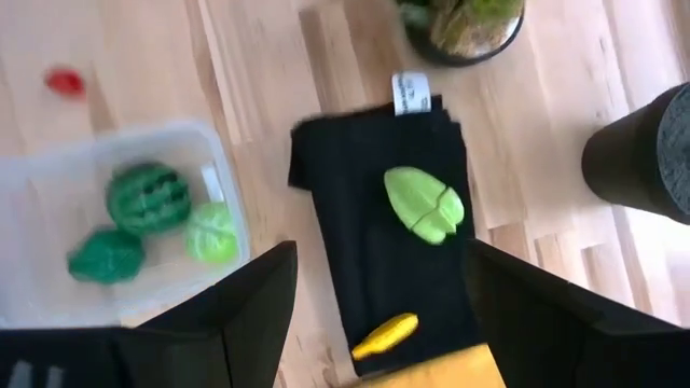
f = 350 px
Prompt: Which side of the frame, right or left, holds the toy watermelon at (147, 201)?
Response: left

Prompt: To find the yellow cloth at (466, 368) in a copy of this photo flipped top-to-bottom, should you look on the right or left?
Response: right

